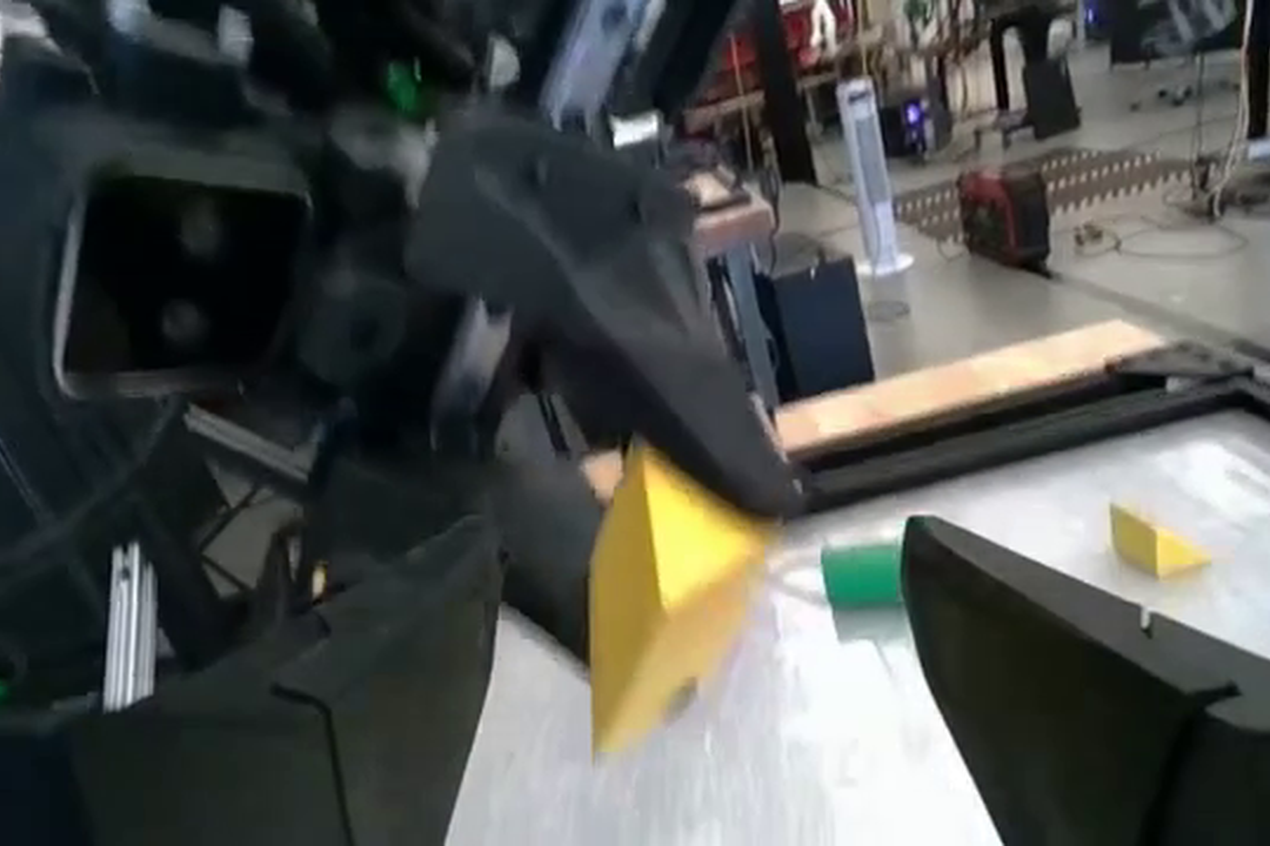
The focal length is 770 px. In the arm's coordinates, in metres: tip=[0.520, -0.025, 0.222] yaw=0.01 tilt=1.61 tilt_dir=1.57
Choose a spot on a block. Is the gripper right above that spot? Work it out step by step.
Block: at (669, 586)
Spot straight below the gripper: (709, 566)
Offset right in the picture ≈ -0.006 m
Offset up in the picture ≈ -0.003 m
Picture right, in the arm's axes = (cos(yaw), sin(yaw)) = (cos(0.01), sin(0.01)) = (1.000, 0.010)
Picture up, in the arm's axes = (-sin(yaw), cos(yaw)) = (-0.010, 1.000)
Move = offset right × picture right + offset up × picture up = -0.006 × (1.000, 0.010) + (-0.003) × (-0.010, 1.000) = (-0.006, -0.003) m
Target = tip + move = (0.520, -0.025) + (-0.006, -0.003) = (0.514, -0.028) m
Distance to move = √((-0.006)² + (-0.003)²) = 0.007 m
Lined up (within 0.02 m)? 0.007 < 0.02, so yes
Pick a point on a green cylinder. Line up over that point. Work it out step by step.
Green cylinder: at (869, 572)
Spot straight below the gripper: (709, 566)
Offset right in the picture ≈ 0.071 m
Offset up in the picture ≈ 0.267 m
Picture right, in the arm's axes = (cos(yaw), sin(yaw)) = (cos(0.01), sin(0.01)) = (1.000, 0.010)
Picture up, in the arm's axes = (-sin(yaw), cos(yaw)) = (-0.010, 1.000)
Move = offset right × picture right + offset up × picture up = 0.071 × (1.000, 0.010) + 0.267 × (-0.010, 1.000) = (0.068, 0.268) m
Target = tip + move = (0.520, -0.025) + (0.068, 0.268) = (0.588, 0.243) m
Distance to move = √(0.068² + 0.268²) = 0.276 m
Lined up already (within 0.02 m)? 0.276 ≥ 0.02, so no
